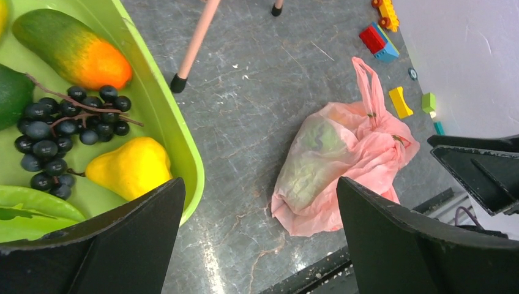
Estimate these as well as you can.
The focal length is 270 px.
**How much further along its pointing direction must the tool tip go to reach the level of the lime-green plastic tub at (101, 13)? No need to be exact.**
Measured along the approach axis, the fingertips are short of the lime-green plastic tub by 24 cm.

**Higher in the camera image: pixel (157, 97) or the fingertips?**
In the camera image, pixel (157, 97) appears higher than the fingertips.

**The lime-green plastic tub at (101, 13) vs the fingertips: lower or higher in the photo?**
In the photo, the lime-green plastic tub at (101, 13) appears higher than the fingertips.

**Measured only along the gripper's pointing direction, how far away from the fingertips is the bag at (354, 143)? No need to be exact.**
Depth-wise, along the approach, the bag lies in front of the fingers by 18 cm.

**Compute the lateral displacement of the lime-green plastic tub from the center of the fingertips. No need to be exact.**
The left/right displacement of the lime-green plastic tub relative to the tool tip is 19 cm to the left.

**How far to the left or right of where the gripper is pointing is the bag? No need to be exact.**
For the fingers to line up with the bag, the hand should shift 14 cm to the right.

